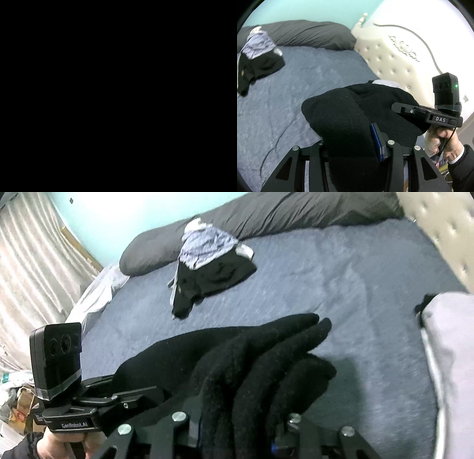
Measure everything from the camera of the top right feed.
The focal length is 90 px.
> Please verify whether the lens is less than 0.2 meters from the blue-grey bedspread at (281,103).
no
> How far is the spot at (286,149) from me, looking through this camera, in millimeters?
around 192 millimeters
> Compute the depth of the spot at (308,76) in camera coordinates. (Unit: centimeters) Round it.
around 43 centimeters
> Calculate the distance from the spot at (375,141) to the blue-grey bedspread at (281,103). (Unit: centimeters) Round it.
around 36 centimeters
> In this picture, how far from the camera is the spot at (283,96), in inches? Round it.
around 11 inches
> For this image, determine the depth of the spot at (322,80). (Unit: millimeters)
around 468 millimeters
